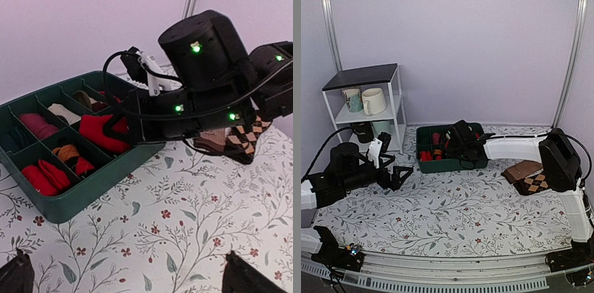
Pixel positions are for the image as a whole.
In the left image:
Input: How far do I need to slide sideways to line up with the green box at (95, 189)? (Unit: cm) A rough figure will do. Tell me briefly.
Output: Estimate: 4 cm left.
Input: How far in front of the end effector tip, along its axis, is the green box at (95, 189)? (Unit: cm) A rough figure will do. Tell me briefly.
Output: That'd be 20 cm.
